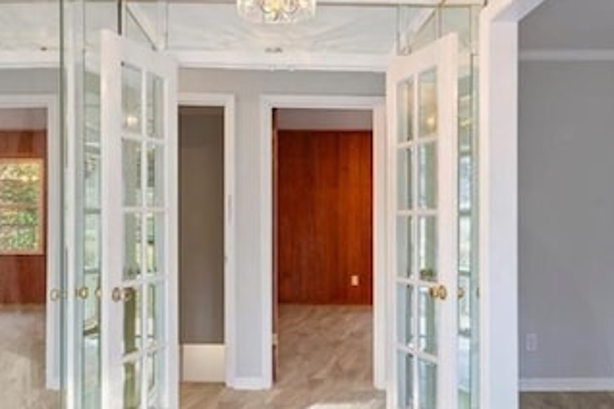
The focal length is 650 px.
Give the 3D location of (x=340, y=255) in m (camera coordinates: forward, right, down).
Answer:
(9.39, 0.48, 0.76)

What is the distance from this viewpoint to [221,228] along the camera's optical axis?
18.1 ft

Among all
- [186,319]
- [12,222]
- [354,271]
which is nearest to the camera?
[12,222]

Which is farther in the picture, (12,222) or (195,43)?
(195,43)

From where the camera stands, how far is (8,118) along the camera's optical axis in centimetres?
222

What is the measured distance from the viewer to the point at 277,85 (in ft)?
16.1

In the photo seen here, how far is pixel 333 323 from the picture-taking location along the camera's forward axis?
778cm

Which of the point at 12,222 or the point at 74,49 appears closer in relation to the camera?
the point at 12,222

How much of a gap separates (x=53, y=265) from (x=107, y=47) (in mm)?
1071

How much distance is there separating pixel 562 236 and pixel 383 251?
4.43ft

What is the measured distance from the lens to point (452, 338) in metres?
2.96

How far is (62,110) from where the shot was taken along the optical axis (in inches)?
104

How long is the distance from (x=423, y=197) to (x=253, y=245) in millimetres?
1871

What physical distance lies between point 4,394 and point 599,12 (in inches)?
152

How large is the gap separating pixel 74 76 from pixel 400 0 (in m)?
1.89

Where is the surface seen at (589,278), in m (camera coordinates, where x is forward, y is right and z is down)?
(4.87, 2.10, 0.56)

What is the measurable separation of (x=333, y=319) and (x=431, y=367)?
4.92 meters

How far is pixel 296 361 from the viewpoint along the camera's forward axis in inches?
227

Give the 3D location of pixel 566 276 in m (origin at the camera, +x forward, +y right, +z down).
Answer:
(4.87, 1.93, 0.55)

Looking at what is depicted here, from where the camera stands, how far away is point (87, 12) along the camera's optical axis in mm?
2993

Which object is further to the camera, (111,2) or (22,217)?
(111,2)

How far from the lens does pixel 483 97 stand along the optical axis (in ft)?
9.37

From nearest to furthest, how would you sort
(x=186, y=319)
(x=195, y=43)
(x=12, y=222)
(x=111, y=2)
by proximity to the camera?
(x=12, y=222), (x=111, y=2), (x=195, y=43), (x=186, y=319)
